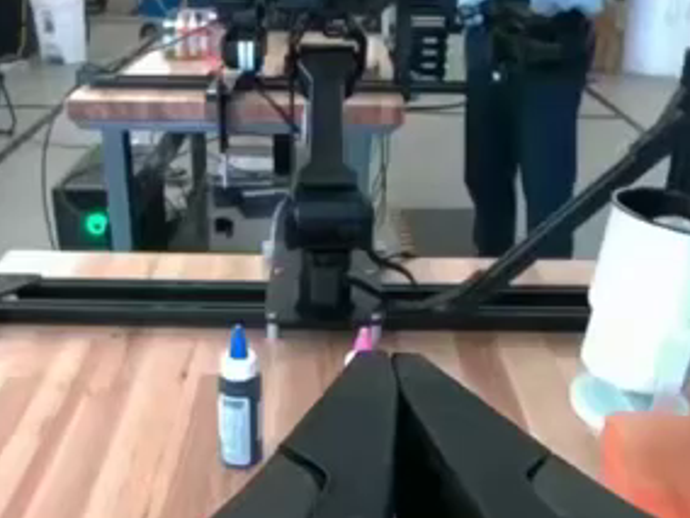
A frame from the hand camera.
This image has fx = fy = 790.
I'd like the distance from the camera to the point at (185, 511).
about 576mm
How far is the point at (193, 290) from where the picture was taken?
about 862mm
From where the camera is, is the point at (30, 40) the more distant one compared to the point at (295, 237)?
yes
